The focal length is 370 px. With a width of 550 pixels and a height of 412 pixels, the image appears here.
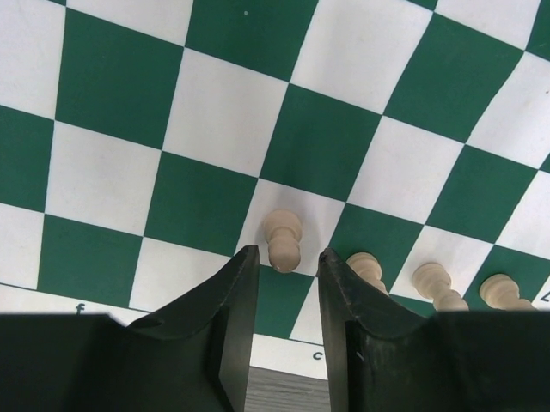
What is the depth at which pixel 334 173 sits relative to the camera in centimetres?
14.6

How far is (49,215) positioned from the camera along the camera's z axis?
146mm

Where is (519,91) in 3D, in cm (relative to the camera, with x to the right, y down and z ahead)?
(9.2, -4.3, 13.4)

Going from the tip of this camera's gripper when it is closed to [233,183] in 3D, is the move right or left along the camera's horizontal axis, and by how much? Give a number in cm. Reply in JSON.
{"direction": "left", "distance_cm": 2.1}

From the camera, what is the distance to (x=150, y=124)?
135 millimetres

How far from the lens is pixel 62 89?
5.09 inches

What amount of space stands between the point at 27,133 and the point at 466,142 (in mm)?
163

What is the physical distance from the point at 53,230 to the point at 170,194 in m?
0.05

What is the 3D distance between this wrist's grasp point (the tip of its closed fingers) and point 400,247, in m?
0.05

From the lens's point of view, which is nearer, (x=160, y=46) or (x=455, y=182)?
(x=160, y=46)

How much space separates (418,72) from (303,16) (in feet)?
0.15

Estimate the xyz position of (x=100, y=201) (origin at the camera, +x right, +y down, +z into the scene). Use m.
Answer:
(-0.067, -0.002, 0.145)

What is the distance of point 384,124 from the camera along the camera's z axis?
0.14 m

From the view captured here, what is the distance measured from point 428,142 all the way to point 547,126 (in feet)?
0.16

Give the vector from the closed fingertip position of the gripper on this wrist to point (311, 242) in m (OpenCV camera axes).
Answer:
(0.011, -0.004, 0.008)

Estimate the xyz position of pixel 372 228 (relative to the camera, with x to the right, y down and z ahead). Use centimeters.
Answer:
(4.2, 1.0, 15.6)

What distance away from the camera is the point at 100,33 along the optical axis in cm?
12.3

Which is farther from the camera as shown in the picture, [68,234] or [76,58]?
[68,234]

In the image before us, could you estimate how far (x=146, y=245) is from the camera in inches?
6.04

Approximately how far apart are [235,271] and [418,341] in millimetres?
78

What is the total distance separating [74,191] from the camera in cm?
14.3

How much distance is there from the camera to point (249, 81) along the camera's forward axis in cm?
13.1

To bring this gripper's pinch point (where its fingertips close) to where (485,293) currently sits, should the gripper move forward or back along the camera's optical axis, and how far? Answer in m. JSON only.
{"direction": "forward", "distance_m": 0.019}

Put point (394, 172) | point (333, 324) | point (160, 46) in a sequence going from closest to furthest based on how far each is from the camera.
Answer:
point (333, 324)
point (160, 46)
point (394, 172)

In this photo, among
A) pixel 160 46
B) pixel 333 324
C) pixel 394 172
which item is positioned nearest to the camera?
pixel 333 324

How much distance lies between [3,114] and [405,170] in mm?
147

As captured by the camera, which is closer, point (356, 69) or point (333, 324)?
point (333, 324)
